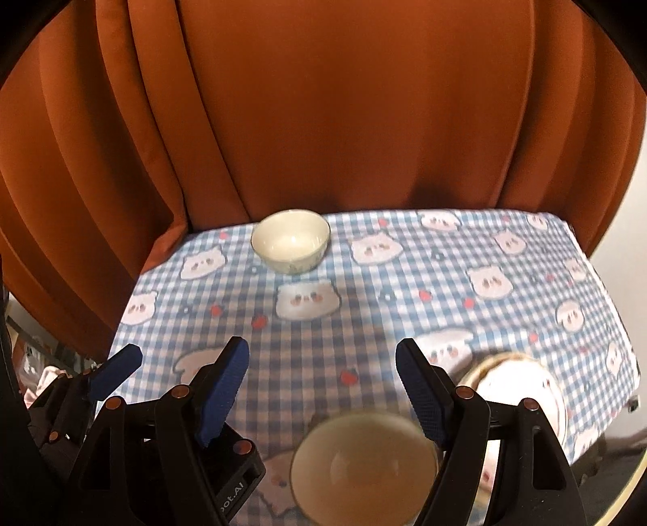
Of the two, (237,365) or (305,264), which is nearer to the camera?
(237,365)

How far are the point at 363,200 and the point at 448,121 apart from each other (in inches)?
9.67

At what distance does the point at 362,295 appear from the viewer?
38.2cm

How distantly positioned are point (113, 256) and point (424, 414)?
2.140 feet

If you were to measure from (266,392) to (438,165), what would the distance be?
509mm

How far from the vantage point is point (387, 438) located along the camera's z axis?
0.595ft

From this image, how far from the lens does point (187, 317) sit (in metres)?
0.370

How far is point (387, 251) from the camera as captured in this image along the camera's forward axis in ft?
1.458

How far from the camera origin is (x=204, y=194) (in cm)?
42.8

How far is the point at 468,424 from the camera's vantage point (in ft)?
0.189

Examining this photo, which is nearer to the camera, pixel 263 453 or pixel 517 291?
pixel 263 453

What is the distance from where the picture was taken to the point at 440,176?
456mm

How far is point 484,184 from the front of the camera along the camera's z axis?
0.454 meters

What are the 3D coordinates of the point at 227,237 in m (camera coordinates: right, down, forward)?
(-0.198, -0.085, 0.496)

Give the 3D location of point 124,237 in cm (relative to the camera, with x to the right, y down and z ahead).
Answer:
(-45.7, -9.3, 43.8)

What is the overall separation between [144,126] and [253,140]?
0.645ft

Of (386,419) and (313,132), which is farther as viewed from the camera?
(313,132)
